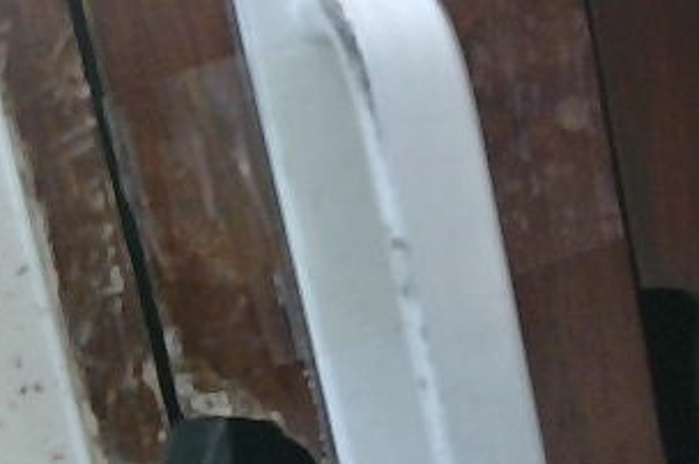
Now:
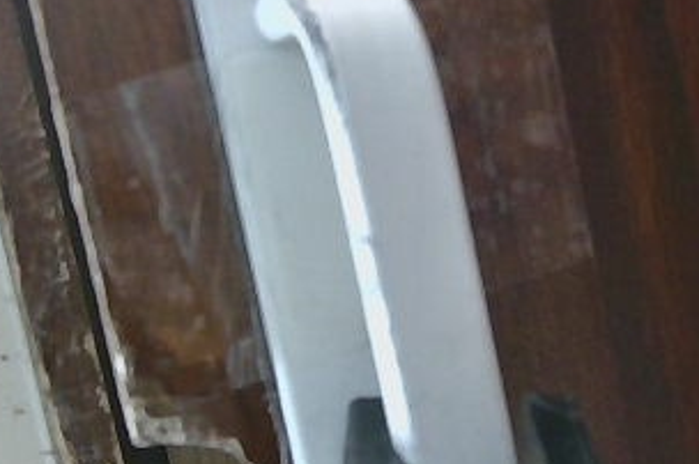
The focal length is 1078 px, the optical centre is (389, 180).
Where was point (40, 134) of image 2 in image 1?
[81, 97]
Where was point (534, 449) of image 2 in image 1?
on the gripper
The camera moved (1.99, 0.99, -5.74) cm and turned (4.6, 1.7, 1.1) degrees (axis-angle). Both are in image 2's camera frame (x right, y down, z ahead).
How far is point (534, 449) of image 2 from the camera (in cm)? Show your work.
Same point in image 1: it moves with the camera, so can't triangulate
Depth ≈ 13.9 cm
